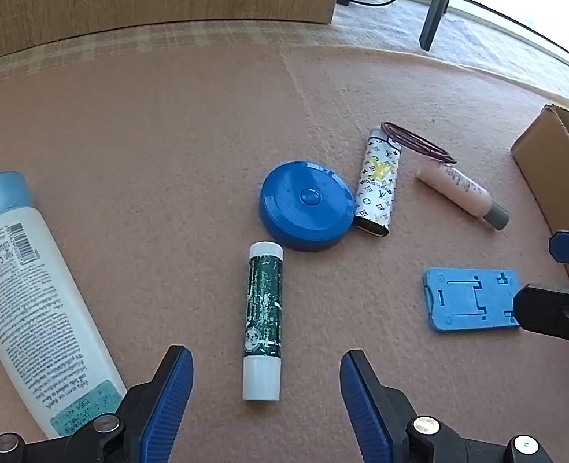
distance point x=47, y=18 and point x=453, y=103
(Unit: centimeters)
Straight line: 37.3 centimeters.

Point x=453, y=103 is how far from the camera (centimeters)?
29.1 centimeters, roughly.

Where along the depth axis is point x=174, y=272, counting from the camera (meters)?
Estimated at 0.161 meters.

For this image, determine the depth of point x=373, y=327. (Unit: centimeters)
16.9 centimeters, roughly.

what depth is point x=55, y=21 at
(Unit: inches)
Point x=55, y=21 sits about 8.8 inches away.

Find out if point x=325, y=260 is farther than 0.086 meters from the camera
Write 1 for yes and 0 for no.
1

